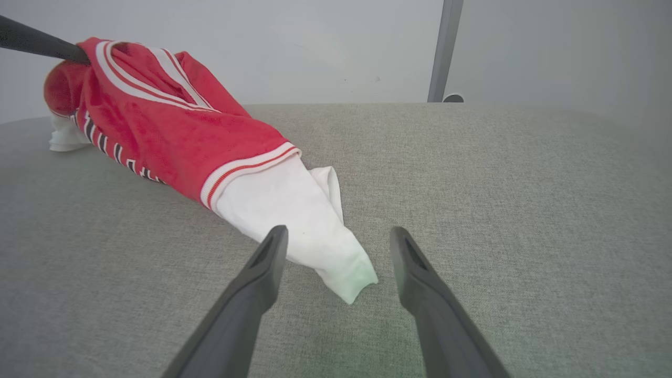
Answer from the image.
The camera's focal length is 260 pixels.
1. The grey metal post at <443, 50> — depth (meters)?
0.478 m.
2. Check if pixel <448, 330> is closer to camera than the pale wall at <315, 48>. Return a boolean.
True
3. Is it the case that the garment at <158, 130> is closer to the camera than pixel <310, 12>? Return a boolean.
True
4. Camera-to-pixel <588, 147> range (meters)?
0.250 m.
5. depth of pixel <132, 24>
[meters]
0.480 m.
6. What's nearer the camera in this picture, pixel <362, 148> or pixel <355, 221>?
Pixel <355, 221>.
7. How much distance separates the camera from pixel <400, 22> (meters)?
0.443 m.
